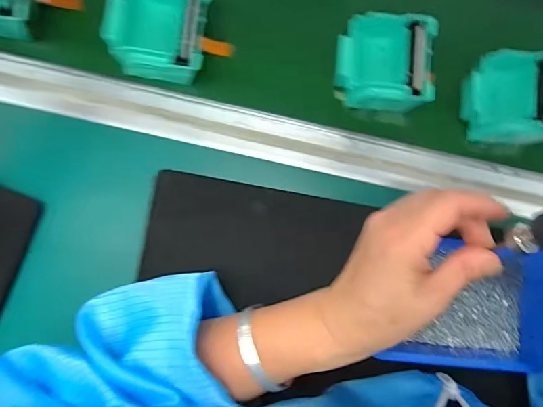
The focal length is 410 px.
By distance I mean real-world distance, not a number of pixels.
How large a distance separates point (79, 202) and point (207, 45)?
179 millimetres

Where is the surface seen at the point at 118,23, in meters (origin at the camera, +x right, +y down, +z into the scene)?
(-0.119, -0.147, 0.388)

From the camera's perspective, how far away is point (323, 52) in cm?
40.4

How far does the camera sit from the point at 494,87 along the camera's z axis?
1.143 feet

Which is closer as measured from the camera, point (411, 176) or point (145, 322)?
point (145, 322)

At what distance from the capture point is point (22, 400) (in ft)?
0.92

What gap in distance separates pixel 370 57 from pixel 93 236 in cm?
29.3

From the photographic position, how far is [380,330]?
239 millimetres

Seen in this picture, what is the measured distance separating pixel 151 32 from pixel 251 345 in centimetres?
27.6

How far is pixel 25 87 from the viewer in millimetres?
407

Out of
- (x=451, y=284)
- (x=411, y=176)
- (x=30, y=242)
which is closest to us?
(x=451, y=284)

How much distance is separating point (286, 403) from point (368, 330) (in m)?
0.08

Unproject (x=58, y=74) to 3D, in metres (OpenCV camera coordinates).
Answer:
(-0.179, -0.111, 0.419)

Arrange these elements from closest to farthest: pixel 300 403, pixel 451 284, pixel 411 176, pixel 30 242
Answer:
pixel 451 284 → pixel 300 403 → pixel 411 176 → pixel 30 242

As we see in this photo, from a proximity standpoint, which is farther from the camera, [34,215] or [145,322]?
[34,215]

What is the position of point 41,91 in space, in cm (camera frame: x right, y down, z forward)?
(-18.7, -9.3, 40.6)

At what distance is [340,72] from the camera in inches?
14.33

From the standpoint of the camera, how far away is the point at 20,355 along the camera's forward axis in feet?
0.99

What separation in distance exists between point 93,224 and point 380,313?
280mm

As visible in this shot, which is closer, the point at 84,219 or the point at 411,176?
the point at 411,176

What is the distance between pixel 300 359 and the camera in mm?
259

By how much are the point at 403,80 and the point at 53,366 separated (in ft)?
1.12

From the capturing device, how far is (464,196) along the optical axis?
22.6 cm
